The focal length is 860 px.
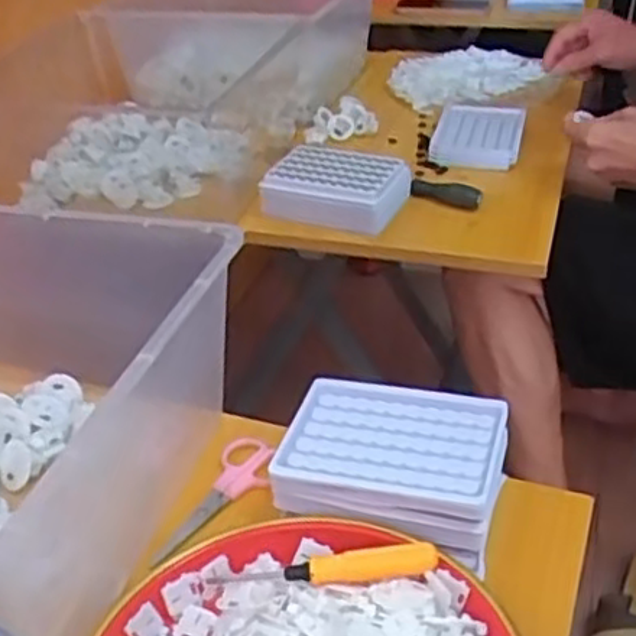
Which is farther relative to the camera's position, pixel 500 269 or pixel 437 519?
pixel 500 269

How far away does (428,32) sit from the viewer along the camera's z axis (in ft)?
4.443

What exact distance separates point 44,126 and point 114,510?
0.534 meters

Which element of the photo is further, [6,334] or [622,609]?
[622,609]

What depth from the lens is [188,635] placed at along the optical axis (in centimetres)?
47.0

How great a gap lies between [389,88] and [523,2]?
403mm

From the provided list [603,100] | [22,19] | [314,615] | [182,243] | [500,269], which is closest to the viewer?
[314,615]

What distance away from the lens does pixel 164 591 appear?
0.477 m

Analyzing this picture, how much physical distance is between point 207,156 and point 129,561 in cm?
51.4

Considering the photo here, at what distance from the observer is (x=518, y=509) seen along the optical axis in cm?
54.5

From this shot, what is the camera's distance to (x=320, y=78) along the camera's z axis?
1.025 meters

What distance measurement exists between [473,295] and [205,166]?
31.9cm

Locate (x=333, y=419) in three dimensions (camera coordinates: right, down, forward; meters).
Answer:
(0.010, 0.066, 0.560)

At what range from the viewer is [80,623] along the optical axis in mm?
494

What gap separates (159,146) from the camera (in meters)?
0.948

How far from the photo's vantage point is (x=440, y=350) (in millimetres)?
1301

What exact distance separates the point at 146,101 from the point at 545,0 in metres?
0.646

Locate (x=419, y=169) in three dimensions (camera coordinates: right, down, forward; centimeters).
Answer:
(11.0, -15.9, 92.7)

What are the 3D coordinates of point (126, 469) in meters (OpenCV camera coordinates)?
(-0.123, 0.097, 0.560)

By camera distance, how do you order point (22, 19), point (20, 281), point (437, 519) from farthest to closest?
point (22, 19)
point (20, 281)
point (437, 519)

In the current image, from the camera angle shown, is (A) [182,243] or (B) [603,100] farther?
(B) [603,100]

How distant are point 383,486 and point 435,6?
39.84 inches

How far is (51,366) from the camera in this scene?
2.191 ft
